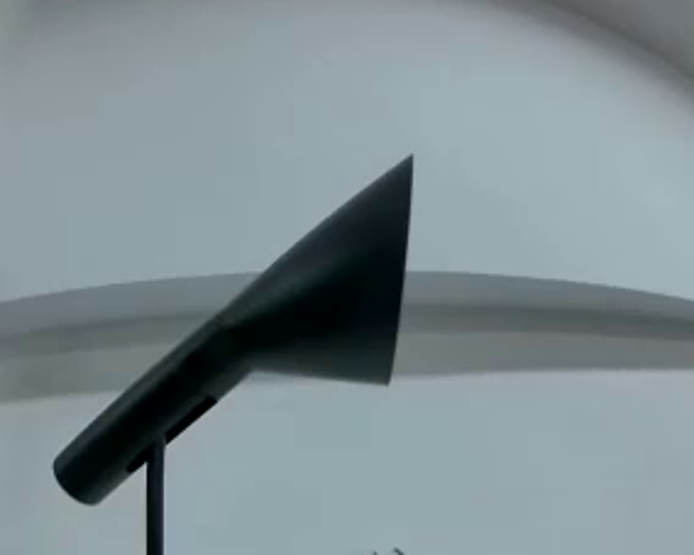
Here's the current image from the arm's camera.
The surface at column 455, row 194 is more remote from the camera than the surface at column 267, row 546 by 25.7 cm.
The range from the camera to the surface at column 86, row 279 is 58.4 cm.
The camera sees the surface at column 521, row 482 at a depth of 67.9 cm.
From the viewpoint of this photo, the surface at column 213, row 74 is 89.1 cm away.
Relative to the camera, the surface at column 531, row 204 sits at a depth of 84.1 cm.
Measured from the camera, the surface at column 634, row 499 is 69.7 cm away.
